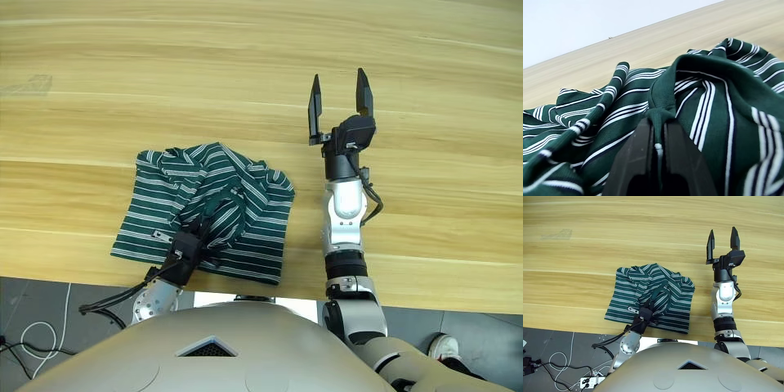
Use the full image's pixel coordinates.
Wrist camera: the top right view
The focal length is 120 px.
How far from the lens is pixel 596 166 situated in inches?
3.02

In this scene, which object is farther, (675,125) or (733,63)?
(733,63)

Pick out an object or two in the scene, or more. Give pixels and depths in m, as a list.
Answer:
- T-shirt (710, 106): 0.091 m

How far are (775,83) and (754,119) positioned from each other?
9.7 cm

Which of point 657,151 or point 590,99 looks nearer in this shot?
point 657,151

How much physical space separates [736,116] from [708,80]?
0.144 feet

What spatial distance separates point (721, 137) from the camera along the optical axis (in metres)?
0.071

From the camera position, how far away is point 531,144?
144 mm

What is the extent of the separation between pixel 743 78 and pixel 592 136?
12.5 centimetres

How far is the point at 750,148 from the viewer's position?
0.064 m

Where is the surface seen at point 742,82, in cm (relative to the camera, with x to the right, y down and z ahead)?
(6.9, -1.8, 9.8)

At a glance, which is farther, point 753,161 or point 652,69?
point 652,69

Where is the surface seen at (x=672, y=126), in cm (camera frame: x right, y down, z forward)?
(0.9, 1.2, 6.9)

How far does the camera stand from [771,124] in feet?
0.224

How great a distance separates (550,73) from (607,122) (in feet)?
1.489

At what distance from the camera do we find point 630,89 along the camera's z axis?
0.395 ft

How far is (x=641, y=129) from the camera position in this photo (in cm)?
6.8

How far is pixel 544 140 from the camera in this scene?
0.141 meters
